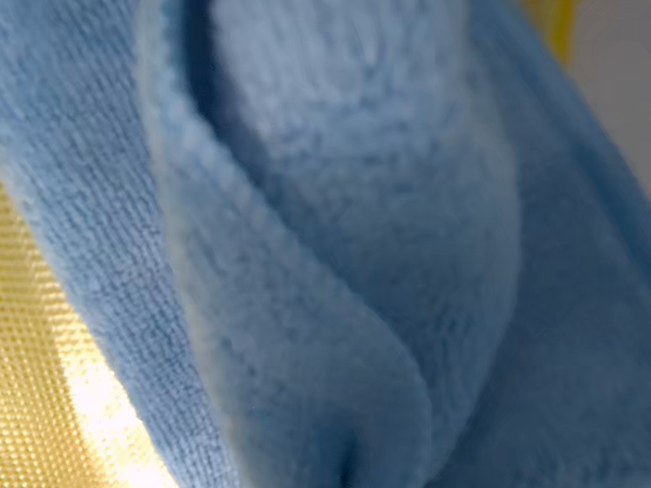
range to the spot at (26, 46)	8.1 cm
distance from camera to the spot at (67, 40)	8.1 cm
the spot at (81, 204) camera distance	8.6 cm
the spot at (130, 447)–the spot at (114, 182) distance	8.0 cm
